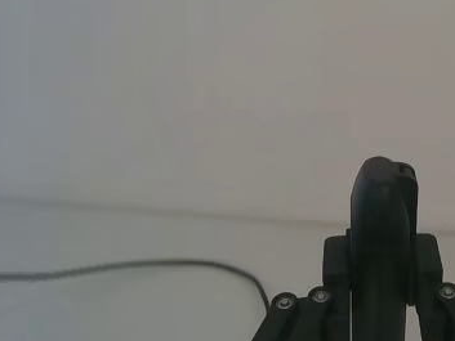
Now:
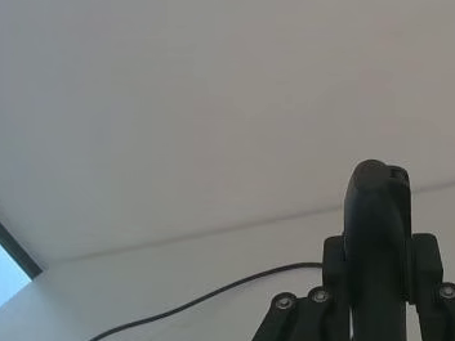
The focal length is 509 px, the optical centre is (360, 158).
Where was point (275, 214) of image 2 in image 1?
[186, 209]
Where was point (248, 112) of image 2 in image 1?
[196, 106]
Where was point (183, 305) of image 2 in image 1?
[73, 271]
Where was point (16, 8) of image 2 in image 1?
out of view
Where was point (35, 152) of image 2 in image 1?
out of view
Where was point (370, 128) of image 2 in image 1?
[307, 157]
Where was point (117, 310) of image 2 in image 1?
out of view
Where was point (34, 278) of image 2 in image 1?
out of view
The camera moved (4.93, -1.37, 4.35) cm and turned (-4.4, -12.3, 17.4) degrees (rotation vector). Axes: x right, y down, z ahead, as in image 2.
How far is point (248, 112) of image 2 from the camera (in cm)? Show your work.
In image 1: (196, 106)
Lens distortion: small
With the camera's turn undone = (196, 106) rotated by (4.4, 12.3, -17.4) degrees = (295, 103)
Parallax in x = 295 − 248 = 47 px
Pixels from centre = 295 − 360 = -65 px
Depth = (focal length × move right − pixels from centre × move ahead) ÷ parallax = (509 × 4.93 − (-65) × 4.35) ÷ 47 = (2509.37 − (-282.75)) ÷ 47 = 2792.12 ÷ 47 = 59.4 cm
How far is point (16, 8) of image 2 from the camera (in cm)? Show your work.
In image 1: out of view, so can't triangulate
Estimated depth ≈ 59.4 cm
